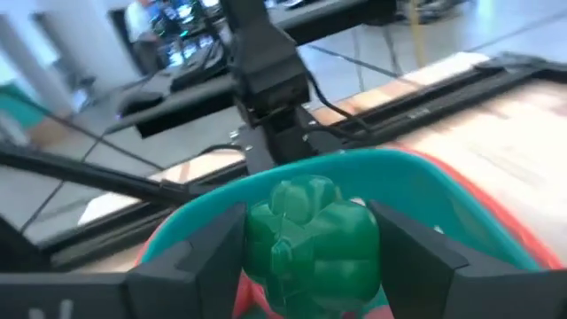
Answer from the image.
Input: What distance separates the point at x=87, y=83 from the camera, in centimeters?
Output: 447.7cm
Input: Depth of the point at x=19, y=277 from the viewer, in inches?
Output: 1.4in
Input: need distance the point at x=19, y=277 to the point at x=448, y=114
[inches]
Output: 17.8in
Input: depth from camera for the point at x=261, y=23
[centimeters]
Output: 29.4cm
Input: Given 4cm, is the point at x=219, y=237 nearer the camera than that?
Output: nope
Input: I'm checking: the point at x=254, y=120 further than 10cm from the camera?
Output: yep
